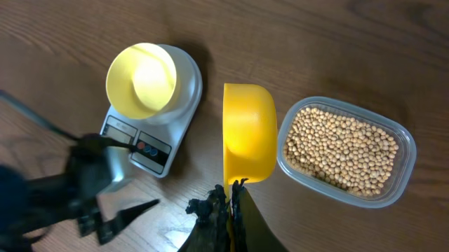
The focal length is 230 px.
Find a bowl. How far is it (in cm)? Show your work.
Location: (332, 106)
Opposite edges: (328, 195), (362, 108)
Apparent span = √((362 − 328)² + (195 − 108)²) = 93 px
Physical span ≈ 12.2 cm
Depth = focal length × physical span ÷ apparent span = 230 × 12.2 ÷ 93 = 30.2 cm
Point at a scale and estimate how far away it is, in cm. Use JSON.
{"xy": [155, 133], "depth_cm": 39.8}
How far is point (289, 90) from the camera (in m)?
0.38
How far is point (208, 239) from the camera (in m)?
0.06
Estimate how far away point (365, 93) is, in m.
0.36
